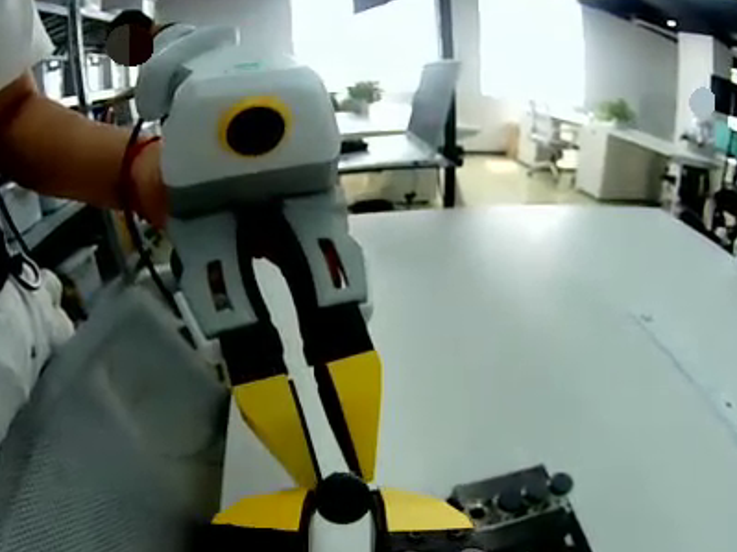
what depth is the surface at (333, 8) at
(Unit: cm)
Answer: 365.8 cm or so.
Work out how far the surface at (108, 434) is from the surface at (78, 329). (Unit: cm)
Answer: approx 9.5 cm
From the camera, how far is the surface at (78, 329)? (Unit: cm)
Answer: It's about 27.0 cm away.
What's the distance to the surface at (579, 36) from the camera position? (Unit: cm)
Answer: Around 372.1 cm.
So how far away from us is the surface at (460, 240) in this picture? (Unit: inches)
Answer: The depth is 29.0 in.
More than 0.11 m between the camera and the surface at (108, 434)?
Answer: yes
